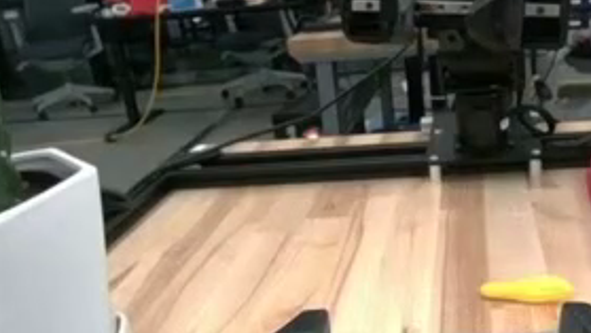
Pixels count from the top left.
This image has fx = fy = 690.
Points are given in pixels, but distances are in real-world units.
| est. distance the point at <223, 204> to the point at <185, 51> | 4.2 m |
| d(the point at <255, 240>, the point at <90, 37>) | 4.6 m |
| Euclidean the point at <339, 100>–the point at <164, 34> | 2.8 m |
| the point at <255, 240> distance to camera | 0.6 m |
